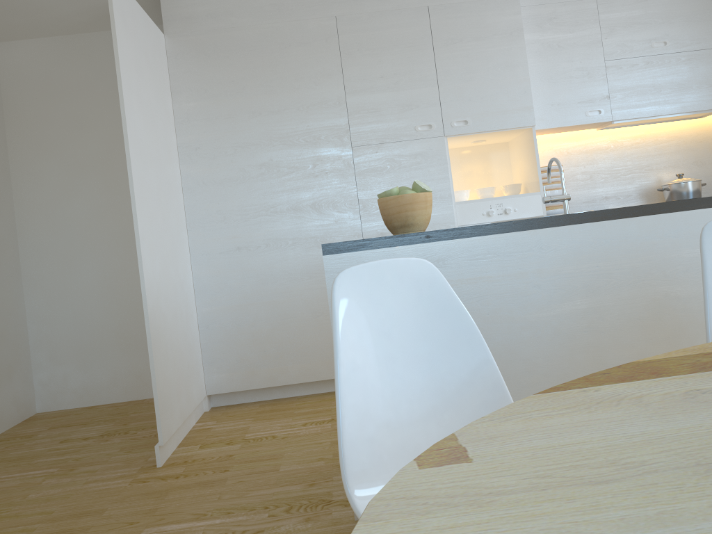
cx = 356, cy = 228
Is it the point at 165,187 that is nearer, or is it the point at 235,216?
the point at 165,187

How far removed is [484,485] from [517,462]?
0.19ft

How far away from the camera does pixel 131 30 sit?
127 inches

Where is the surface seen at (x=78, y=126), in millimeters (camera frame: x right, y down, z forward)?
(-2026, -739, 4489)

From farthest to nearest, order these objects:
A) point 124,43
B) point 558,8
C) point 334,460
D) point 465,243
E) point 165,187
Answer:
point 558,8 > point 165,187 > point 124,43 > point 334,460 > point 465,243

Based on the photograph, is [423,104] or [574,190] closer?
[423,104]

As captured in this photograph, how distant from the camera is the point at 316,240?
3.92m

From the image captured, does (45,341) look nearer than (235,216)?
No

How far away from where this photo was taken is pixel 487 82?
3.98 metres

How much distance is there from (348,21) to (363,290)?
310cm

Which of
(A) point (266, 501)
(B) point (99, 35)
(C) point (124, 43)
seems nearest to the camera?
(A) point (266, 501)

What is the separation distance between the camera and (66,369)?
444cm

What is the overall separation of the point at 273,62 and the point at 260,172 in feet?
2.33

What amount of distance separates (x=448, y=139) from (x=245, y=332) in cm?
181

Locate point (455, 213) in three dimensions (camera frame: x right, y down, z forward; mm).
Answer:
(639, -93, 3971)

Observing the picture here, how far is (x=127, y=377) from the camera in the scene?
14.6ft

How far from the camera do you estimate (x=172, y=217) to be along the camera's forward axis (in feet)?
11.7

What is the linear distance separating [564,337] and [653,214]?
1.75 ft

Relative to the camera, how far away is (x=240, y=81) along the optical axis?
3929 millimetres

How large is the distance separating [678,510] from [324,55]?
12.4ft

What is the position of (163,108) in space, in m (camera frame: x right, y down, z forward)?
(-1.15, -0.71, 3.68)

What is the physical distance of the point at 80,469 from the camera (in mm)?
3017

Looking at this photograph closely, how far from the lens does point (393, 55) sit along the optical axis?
3966 millimetres
